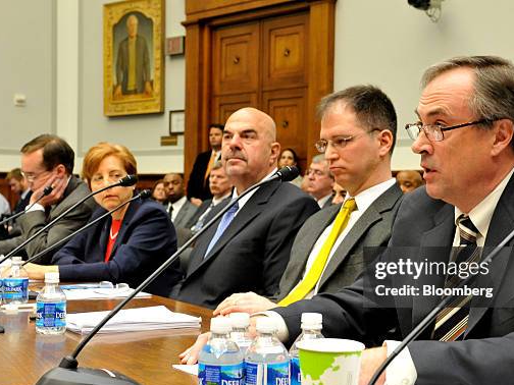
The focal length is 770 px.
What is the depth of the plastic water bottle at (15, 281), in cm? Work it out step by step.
Edges: (16, 258), (15, 304)
Physical size ~ 15.2 cm
Size in pixels = sqrt((16 - 15)**2 + (304 - 258)**2) = 46 px
Depth = focal length * physical size / size in pixels = 770 * 15.2 / 46 = 254.4 cm
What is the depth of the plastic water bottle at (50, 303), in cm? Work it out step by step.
Edges: (52, 272), (50, 334)
Physical size ~ 16.6 cm
Size in pixels = sqrt((52 - 50)**2 + (334 - 272)**2) = 62 px
Depth = focal length * physical size / size in pixels = 770 * 16.6 / 62 = 206.2 cm
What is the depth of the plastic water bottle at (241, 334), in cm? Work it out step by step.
Edges: (239, 312), (242, 356)
Physical size ~ 7.9 cm
Size in pixels = sqrt((242 - 239)**2 + (356 - 312)**2) = 44 px
Depth = focal length * physical size / size in pixels = 770 * 7.9 / 44 = 138.2 cm
